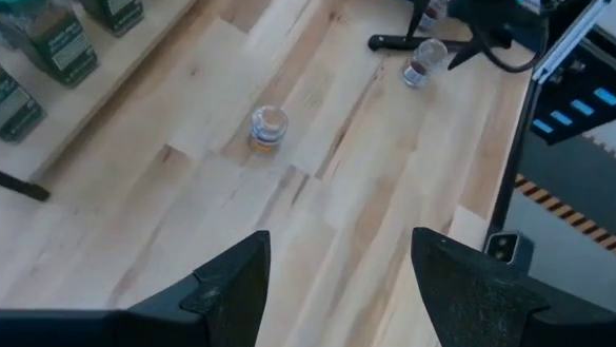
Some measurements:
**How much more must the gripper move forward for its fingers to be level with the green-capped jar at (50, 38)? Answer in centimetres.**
19.2 centimetres.

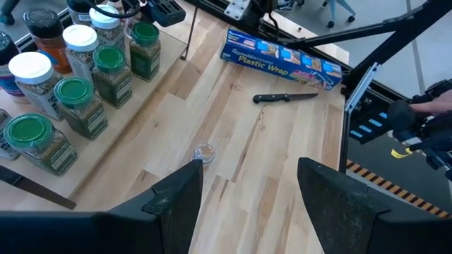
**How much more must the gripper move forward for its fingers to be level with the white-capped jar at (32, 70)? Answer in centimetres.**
20.2 centimetres.

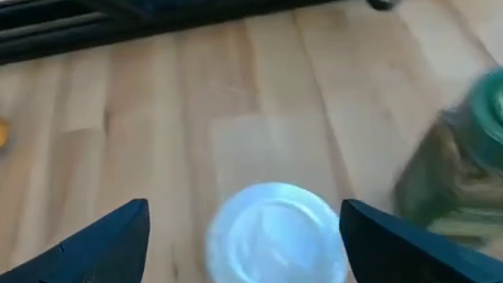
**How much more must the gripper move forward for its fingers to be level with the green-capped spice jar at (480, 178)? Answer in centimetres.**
2.8 centimetres.

